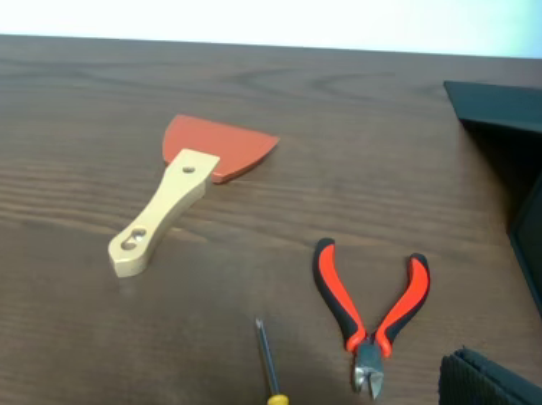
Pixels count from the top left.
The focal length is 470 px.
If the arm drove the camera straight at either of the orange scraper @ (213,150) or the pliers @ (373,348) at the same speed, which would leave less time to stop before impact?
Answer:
the pliers
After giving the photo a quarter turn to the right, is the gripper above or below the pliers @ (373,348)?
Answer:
above
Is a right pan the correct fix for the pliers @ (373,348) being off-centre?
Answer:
yes
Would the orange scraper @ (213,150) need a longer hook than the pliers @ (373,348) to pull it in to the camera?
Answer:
yes
